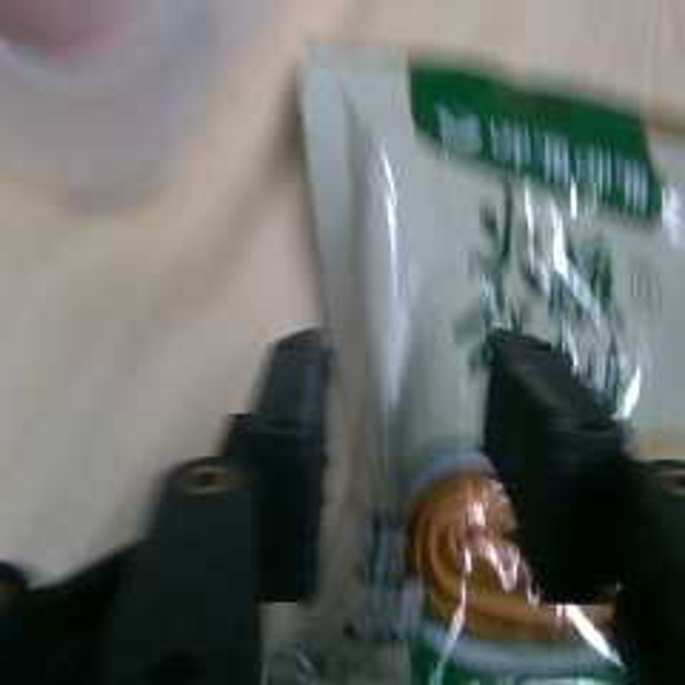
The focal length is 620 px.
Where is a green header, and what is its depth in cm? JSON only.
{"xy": [566, 141], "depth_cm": 16.7}
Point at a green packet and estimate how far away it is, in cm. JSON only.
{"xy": [523, 204], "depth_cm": 15.4}
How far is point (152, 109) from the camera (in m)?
0.163
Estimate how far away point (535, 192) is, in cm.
15.6
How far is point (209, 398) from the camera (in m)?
0.141
